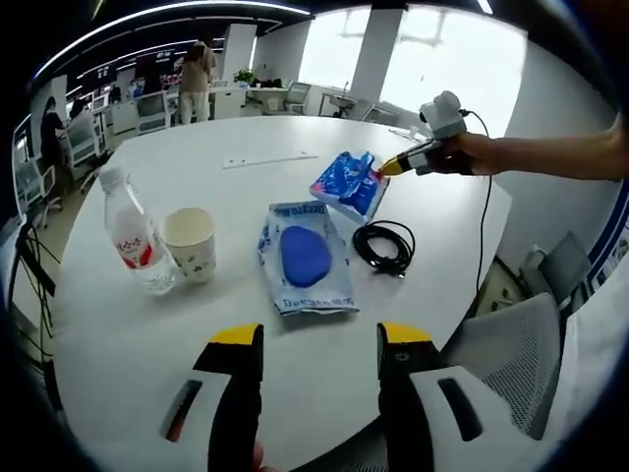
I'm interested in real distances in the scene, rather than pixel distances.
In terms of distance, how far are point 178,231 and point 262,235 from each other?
132mm

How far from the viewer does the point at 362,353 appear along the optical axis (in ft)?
0.70

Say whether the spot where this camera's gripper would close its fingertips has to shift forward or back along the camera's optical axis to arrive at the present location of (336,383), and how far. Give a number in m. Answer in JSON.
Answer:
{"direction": "forward", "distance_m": 0.058}

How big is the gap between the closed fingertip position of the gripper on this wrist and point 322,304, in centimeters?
11.9

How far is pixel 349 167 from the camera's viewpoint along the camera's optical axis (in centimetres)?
34.1

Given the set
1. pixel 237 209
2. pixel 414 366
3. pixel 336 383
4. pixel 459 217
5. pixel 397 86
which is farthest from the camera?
pixel 397 86

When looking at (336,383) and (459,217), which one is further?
(459,217)

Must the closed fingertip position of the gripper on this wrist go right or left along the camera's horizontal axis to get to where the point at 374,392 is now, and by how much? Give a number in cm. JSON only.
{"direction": "right", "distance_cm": 6.4}

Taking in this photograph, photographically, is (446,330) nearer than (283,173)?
Yes

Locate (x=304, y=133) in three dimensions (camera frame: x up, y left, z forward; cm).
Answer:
(42.5, 6.9, 79.7)

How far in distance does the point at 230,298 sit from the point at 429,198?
0.60 m

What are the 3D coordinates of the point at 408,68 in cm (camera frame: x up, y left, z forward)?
(218.6, -115.3, 189.1)

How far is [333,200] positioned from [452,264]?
28.3 cm

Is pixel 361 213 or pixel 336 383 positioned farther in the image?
pixel 361 213

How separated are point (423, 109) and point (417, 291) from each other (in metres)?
0.30

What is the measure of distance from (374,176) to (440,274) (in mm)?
217

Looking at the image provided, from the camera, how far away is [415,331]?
91 millimetres

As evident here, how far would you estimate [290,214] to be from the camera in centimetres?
35.5

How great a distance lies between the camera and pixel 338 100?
2619 mm

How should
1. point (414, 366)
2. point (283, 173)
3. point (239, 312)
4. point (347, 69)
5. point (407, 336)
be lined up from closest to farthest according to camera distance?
point (414, 366) → point (407, 336) → point (239, 312) → point (283, 173) → point (347, 69)

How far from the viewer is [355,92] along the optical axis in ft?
8.59

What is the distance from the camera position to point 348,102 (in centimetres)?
257.3

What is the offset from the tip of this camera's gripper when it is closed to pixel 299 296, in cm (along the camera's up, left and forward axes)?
(-2.5, 2.4, 12.2)

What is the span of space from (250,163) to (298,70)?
4.58 m

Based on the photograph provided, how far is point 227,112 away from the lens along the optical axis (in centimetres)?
247.4

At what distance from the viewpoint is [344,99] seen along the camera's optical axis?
2578 mm

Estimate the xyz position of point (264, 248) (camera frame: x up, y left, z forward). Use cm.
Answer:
(-2.0, 8.1, 29.6)
